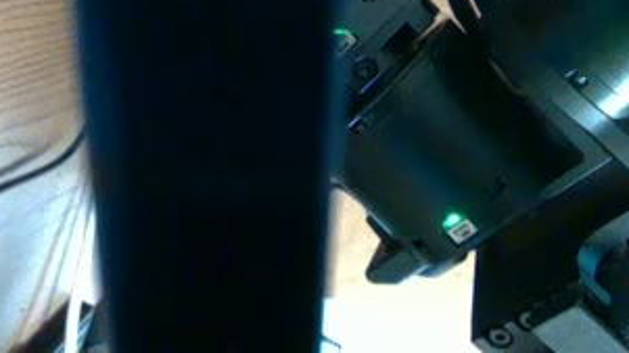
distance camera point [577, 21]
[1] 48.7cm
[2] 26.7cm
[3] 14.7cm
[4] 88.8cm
[3]
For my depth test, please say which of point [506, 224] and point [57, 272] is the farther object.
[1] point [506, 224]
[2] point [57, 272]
[2]
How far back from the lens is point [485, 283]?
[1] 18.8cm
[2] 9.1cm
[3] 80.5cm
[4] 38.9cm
[1]
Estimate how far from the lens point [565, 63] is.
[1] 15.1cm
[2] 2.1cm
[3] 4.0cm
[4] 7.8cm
[1]
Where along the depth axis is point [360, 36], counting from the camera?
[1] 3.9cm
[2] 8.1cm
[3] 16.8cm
[3]
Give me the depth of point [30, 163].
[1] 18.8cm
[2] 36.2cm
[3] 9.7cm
[2]
